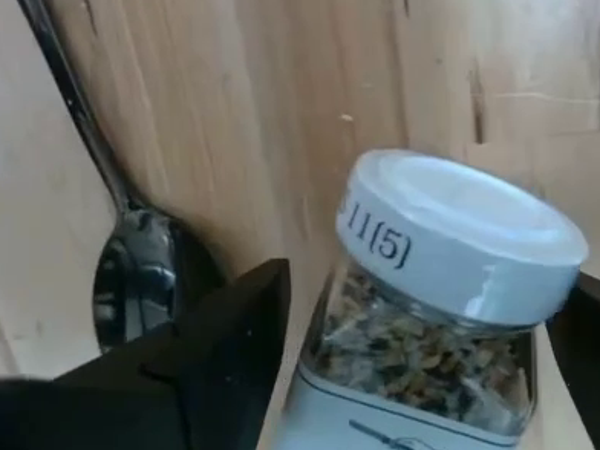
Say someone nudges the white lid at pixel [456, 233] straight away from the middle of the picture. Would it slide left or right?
right
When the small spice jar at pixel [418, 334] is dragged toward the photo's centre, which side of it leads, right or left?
left
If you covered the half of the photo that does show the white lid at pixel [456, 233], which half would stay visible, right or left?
left
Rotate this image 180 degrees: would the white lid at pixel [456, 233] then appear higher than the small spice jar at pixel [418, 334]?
no
